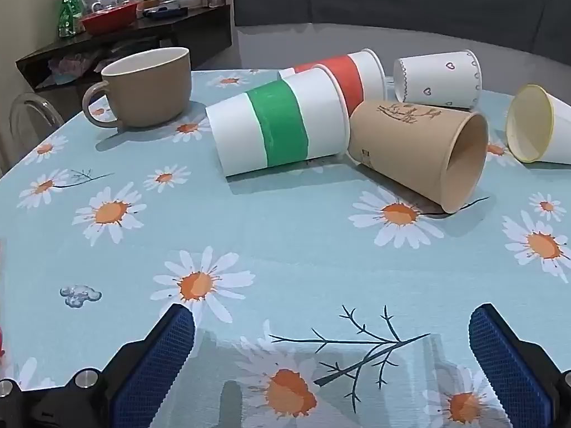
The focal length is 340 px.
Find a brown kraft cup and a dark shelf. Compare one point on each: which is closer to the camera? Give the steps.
Brown kraft cup: pixel (422, 149), depth ~ 20.1 cm
Dark shelf: pixel (119, 38), depth ~ 68.5 cm
Depths: 20.1 < 68.5
Closer: brown kraft cup
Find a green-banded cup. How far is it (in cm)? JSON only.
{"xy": [278, 125], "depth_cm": 22.3}
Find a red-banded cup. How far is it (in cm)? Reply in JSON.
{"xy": [350, 71], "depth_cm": 29.3}
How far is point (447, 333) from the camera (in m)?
0.154
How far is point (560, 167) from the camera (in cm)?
29.7
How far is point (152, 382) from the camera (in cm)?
7.5
